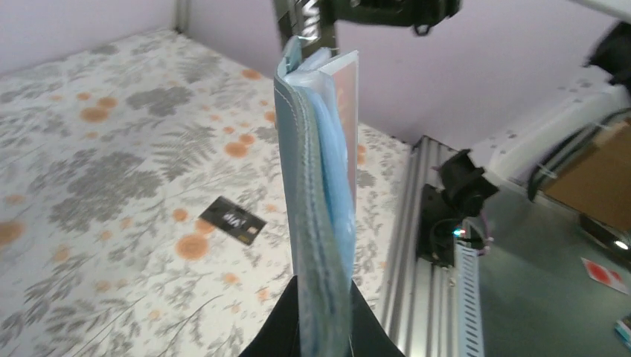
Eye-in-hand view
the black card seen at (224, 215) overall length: 0.083 m
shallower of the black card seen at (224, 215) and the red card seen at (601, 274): the black card
